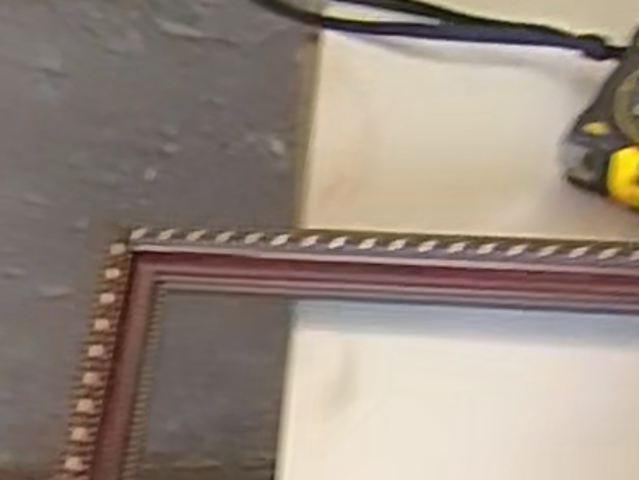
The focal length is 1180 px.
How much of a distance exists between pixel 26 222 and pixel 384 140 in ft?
3.132

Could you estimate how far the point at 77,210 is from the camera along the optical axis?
1.388 meters

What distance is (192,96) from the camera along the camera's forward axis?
58.61 inches

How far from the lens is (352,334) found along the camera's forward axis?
44.7cm

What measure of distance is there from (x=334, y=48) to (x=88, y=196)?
0.901 meters

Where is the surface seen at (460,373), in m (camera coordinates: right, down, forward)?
(0.054, 0.051, 0.446)

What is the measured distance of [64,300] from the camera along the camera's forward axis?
1.348 m

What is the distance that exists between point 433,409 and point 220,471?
0.819 metres

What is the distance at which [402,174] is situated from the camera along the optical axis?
51.1 centimetres

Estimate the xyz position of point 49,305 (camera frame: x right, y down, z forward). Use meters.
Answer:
(-0.312, 0.075, 1.348)

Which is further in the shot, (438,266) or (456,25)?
(456,25)

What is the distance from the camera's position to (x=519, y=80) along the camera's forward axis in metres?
0.512

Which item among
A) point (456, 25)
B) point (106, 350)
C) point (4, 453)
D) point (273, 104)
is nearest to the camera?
point (106, 350)

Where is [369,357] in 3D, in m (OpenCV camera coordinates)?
(0.019, 0.045, 0.447)

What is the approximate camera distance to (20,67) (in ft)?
5.028

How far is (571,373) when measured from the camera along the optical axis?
0.442 metres

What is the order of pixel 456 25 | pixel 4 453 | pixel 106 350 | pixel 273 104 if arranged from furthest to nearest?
pixel 273 104 → pixel 4 453 → pixel 456 25 → pixel 106 350

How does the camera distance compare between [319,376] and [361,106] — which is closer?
[319,376]

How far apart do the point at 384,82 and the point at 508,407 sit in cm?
16.3

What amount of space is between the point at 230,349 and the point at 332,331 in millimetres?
795

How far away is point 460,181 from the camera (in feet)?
1.648

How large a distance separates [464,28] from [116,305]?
19.7 centimetres

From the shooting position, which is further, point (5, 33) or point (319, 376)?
point (5, 33)
